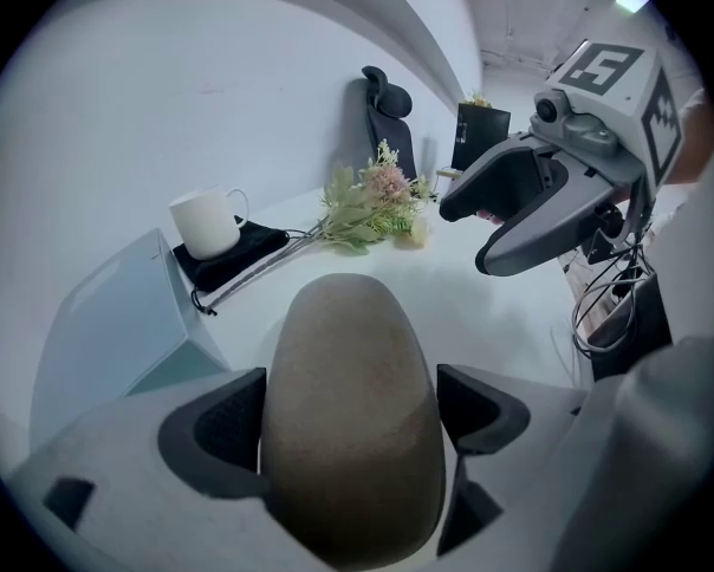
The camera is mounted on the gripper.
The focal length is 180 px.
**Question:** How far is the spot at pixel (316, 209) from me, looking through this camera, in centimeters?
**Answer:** 37.3 cm

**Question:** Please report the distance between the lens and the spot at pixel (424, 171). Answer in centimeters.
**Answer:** 127.8 cm

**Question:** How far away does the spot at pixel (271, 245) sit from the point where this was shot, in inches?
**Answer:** 9.2 in

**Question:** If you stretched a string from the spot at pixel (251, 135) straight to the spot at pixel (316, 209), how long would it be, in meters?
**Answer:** 0.246 m

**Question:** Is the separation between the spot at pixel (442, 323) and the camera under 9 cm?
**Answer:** No

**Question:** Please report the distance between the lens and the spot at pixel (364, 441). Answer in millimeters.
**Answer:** 49 mm

